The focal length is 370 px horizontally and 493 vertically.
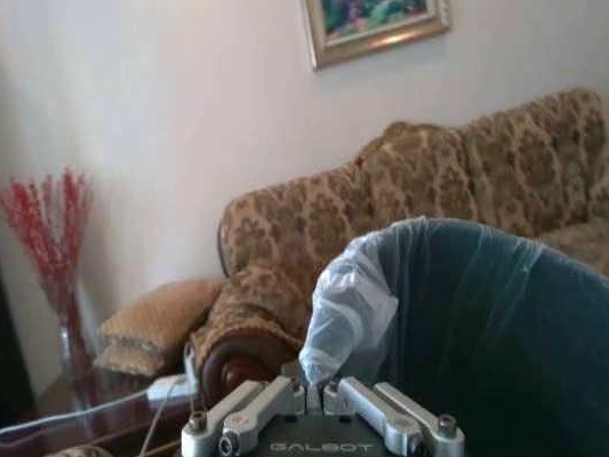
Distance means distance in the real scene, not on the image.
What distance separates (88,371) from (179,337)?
24.17 inches

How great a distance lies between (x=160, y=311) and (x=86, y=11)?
1.237m

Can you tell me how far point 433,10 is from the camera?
216.2 cm

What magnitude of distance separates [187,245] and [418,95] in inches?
56.98

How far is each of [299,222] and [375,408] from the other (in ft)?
5.193

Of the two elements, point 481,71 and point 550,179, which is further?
point 481,71

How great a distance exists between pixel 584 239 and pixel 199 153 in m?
1.866

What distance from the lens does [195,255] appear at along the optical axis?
1993 mm

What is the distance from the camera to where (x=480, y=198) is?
1914mm

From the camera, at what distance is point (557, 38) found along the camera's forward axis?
2295 millimetres

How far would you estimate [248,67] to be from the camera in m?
2.015

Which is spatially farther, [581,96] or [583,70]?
[583,70]

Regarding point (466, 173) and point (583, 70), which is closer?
point (466, 173)

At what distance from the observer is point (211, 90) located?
78.20 inches

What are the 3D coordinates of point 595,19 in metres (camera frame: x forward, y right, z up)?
(2.330, 1.754, 0.939)

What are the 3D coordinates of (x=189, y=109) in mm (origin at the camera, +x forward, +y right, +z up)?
(1969, -613, 476)

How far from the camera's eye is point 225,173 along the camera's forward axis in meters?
2.009

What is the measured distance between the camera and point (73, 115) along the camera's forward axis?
1.877 m

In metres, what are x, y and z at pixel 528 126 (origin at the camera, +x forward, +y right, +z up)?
(1.950, 1.147, 0.391)

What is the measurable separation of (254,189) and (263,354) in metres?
0.975

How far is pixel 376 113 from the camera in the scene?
213.8 centimetres

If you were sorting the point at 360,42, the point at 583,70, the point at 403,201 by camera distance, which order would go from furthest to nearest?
the point at 583,70
the point at 360,42
the point at 403,201

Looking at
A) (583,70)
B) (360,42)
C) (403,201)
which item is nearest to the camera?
(403,201)
